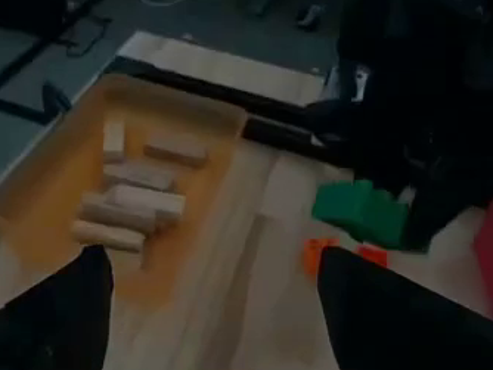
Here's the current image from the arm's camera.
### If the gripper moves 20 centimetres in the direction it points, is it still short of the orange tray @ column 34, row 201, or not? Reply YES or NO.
YES

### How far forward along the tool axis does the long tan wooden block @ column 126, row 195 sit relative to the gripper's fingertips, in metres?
0.364 metres forward.

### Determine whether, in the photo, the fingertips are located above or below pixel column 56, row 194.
The fingertips appear below pixel column 56, row 194 in the photo.

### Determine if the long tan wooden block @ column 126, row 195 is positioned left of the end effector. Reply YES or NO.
YES

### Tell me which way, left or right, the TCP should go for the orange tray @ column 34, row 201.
Pretty sure it's left.

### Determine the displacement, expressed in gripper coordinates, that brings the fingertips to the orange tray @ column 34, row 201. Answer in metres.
It's 0.165 metres left, 0.131 metres down and 0.380 metres forward.

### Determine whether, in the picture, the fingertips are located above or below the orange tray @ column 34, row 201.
In the picture, the fingertips are below the orange tray @ column 34, row 201.

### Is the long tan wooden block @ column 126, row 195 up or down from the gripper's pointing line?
Move the gripper down.

